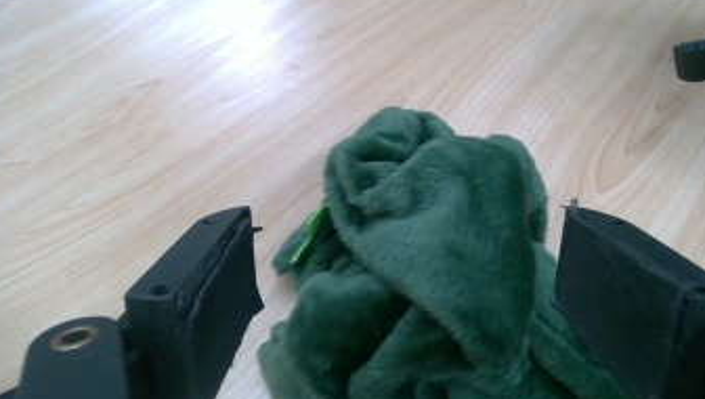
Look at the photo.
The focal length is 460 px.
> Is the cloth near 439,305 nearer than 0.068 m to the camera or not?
no
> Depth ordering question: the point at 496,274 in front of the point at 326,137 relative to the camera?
yes
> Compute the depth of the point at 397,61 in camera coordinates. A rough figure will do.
0.33 m
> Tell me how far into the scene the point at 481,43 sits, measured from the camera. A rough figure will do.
0.34 m
